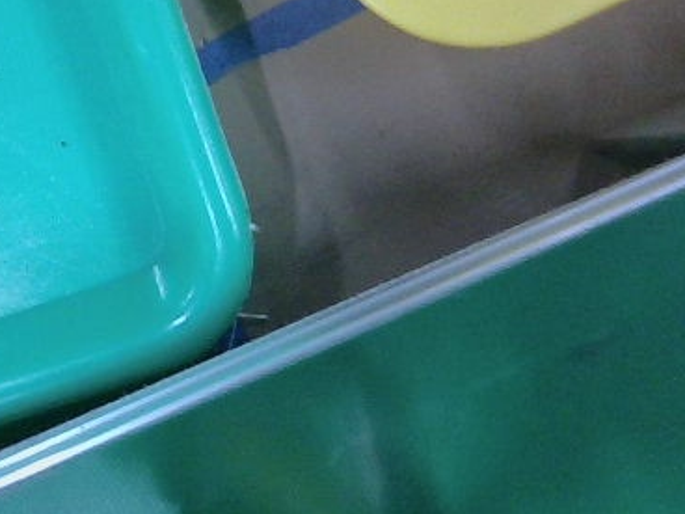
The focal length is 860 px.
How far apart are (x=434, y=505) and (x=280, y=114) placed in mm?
101

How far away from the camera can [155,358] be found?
189 mm

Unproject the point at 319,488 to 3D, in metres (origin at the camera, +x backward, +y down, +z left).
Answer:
(-0.152, 0.041, 0.004)

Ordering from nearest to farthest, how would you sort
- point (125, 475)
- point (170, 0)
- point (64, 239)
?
point (125, 475), point (170, 0), point (64, 239)

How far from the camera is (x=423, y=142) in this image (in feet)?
0.70

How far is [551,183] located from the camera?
216 mm

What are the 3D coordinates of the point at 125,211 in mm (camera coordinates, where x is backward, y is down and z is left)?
(-207, -11, 53)

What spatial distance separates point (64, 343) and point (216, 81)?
0.236ft

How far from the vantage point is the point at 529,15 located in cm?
18.0

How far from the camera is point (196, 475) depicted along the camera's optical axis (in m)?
0.15

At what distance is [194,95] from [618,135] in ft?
0.33

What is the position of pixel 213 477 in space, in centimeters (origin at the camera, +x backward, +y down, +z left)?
(-15.0, 3.9, 2.3)

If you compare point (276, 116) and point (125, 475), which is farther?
point (276, 116)

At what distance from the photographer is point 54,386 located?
188 millimetres

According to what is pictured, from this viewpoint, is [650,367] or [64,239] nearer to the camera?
[650,367]

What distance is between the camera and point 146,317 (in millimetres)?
192

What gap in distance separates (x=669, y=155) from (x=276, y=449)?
93 mm

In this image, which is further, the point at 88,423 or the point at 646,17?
the point at 646,17

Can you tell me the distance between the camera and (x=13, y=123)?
0.20 meters

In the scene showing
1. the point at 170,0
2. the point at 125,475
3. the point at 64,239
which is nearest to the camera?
the point at 125,475

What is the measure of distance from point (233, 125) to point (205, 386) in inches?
3.12

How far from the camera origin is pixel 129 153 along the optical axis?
0.668ft
